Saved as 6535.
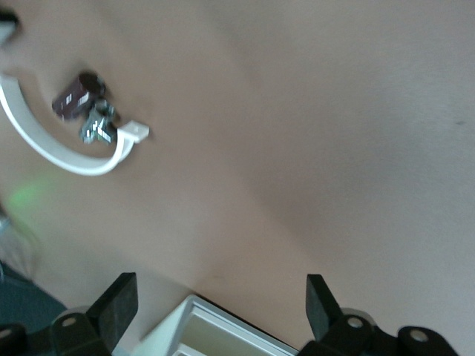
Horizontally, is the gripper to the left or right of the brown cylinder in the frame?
right
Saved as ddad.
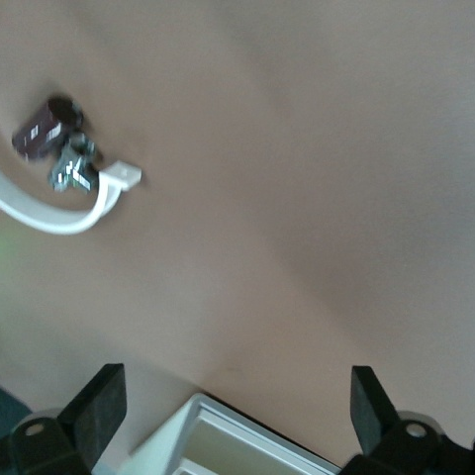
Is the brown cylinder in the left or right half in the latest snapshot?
left
